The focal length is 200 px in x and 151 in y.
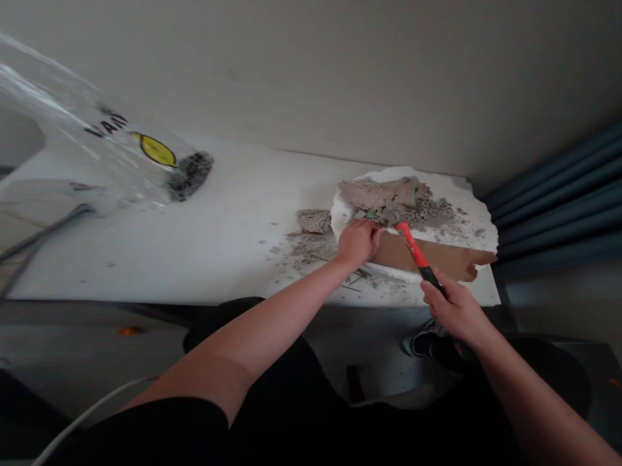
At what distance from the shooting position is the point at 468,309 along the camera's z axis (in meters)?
0.21

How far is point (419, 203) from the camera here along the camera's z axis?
46.2 cm

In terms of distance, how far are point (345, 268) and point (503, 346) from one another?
0.837 feet

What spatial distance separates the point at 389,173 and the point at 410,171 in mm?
65

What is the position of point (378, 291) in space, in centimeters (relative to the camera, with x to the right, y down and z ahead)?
(16.1, 19.0, 46.8)

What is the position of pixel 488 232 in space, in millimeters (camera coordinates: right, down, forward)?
(446, -3, 415)

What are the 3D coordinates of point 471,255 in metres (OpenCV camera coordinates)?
(0.330, 0.061, 0.347)

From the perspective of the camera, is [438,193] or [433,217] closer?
[433,217]

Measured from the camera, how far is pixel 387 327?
752 millimetres

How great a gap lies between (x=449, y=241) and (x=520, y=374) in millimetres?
329

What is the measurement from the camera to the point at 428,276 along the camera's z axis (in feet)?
0.89

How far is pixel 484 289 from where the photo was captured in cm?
43.4

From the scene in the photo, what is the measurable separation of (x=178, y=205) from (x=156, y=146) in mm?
171

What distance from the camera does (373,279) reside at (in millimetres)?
485

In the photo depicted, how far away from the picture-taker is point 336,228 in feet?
1.50

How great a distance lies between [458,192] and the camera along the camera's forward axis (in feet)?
1.61

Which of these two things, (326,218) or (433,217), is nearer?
(433,217)

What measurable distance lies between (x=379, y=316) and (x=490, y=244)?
0.58 m

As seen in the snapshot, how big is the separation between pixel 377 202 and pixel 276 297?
320 mm

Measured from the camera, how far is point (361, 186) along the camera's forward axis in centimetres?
50.2
